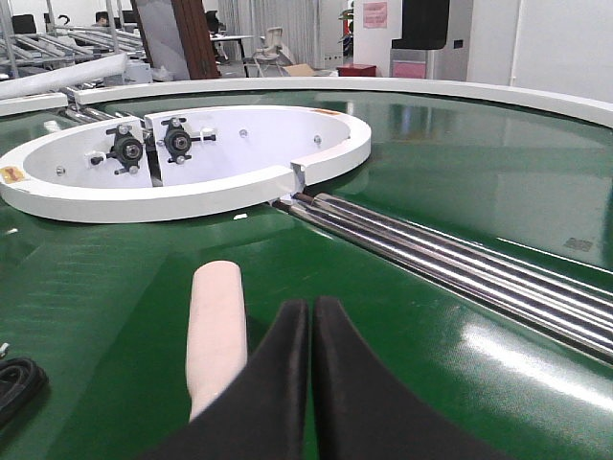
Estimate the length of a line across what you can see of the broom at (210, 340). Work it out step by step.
Actual span ≈ 4.0 cm
Edge pixels: (187, 340), (246, 340)
Apparent span = 246 − 187 = 59 px
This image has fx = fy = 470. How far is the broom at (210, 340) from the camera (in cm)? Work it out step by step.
Depth = focal length × actual span ÷ apparent span = 470 × 4.0 ÷ 59 = 31.9 cm
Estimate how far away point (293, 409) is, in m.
0.07
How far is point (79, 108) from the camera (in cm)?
138.5
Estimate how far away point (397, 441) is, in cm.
6.1
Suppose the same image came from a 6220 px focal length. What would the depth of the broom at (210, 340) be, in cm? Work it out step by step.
Depth = focal length × actual span ÷ apparent span = 6220 × 4.0 ÷ 59 = 421.7 cm
